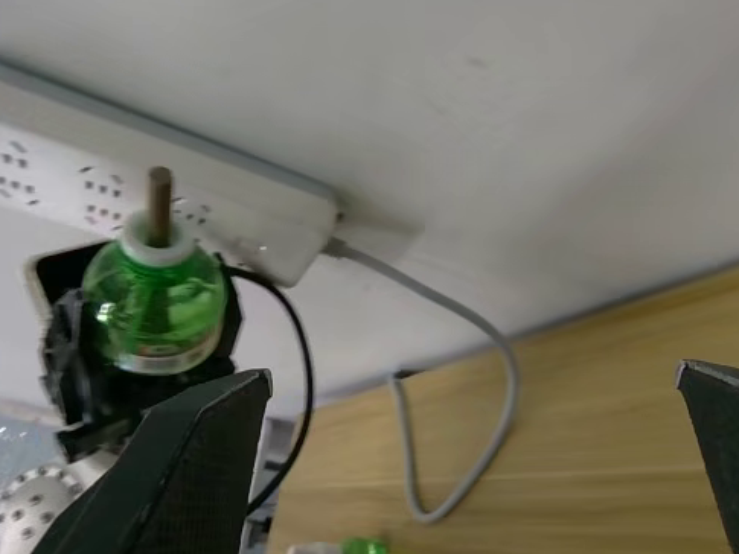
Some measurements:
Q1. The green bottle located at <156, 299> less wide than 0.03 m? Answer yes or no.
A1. no

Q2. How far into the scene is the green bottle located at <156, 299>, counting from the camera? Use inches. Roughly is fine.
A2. around 8 in

